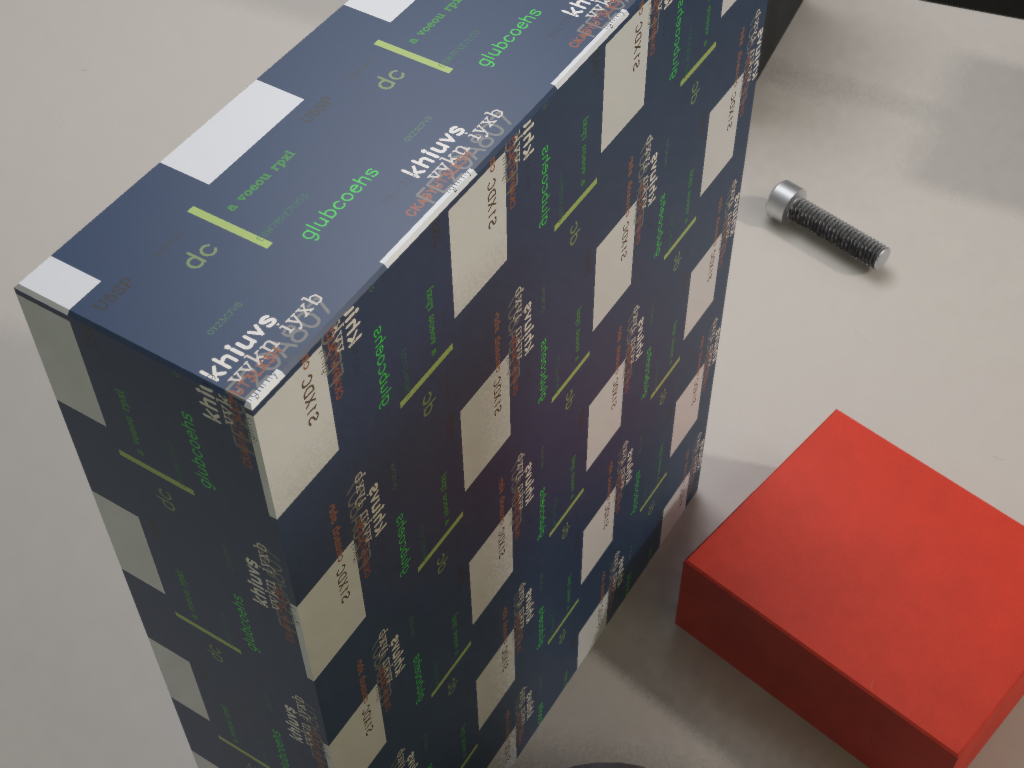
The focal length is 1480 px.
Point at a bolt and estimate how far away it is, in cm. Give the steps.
Location: (823, 224)
Opposite edges: (771, 193), (885, 261)
Apparent size = √((885 - 771)² + (261 - 193)²) = 133 px
Actual size ≈ 6.1 cm
Depth = focal length × actual size / apparent size = 1480 × 6.1 / 133 = 67.9 cm
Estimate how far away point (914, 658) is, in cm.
49.0
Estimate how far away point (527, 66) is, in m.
0.318
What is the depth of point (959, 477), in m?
0.591
